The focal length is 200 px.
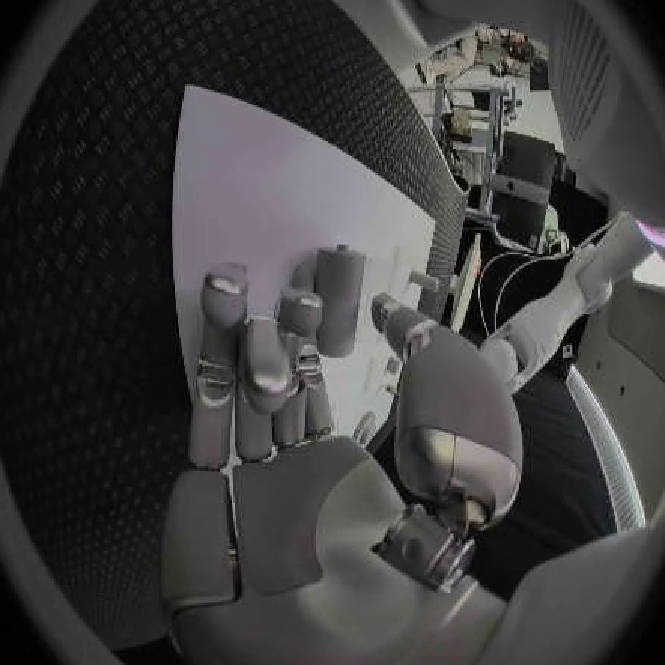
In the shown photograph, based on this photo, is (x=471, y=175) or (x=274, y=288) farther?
(x=471, y=175)

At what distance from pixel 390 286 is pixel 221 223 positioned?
0.198 metres

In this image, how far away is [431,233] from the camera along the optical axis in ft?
1.045

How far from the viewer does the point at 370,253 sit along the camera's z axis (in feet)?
0.626

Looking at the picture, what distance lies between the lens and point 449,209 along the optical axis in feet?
1.251

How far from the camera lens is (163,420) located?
9.5cm

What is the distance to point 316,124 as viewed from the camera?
0.104 metres

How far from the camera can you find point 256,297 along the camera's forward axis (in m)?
0.118

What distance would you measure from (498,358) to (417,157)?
0.320 m

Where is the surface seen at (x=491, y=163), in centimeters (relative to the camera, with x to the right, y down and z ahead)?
(86.5, -73.0, 74.0)

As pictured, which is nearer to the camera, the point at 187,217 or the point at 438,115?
the point at 187,217

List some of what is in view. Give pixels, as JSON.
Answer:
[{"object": "small grey cylinder", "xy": [340, 280]}]

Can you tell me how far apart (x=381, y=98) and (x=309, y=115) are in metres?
0.091

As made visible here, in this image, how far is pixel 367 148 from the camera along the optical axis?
0.144 metres

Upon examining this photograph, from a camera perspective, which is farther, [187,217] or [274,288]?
[274,288]

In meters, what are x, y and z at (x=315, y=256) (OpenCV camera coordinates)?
(-0.013, -0.044, 0.142)

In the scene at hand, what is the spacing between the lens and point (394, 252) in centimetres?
22.7

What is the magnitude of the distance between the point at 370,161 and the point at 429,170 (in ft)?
0.562
